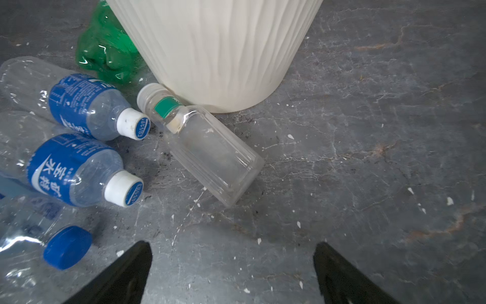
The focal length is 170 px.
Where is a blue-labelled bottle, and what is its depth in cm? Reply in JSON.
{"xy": [71, 98], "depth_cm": 17.3}
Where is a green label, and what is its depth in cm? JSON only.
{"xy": [169, 102], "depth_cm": 19.3}
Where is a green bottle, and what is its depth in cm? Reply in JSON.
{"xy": [107, 53], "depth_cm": 20.8}
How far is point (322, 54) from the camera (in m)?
0.279
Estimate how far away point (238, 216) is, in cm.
20.3
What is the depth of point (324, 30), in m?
0.295
